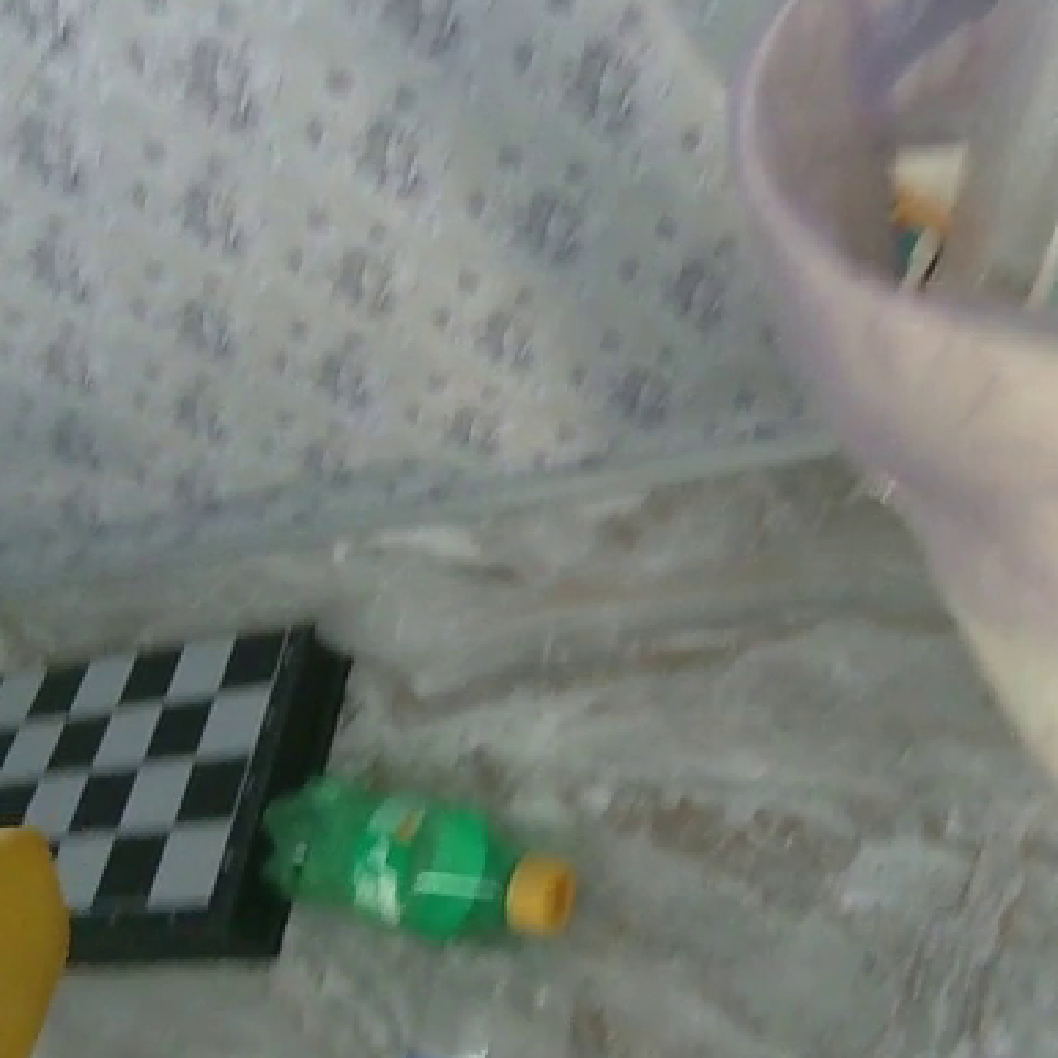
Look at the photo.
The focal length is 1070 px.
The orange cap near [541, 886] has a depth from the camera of 0.456 m.
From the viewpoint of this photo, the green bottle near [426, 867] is 0.471 m away.
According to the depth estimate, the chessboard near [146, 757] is 0.609 m from the camera.
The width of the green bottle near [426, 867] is 0.054 m.
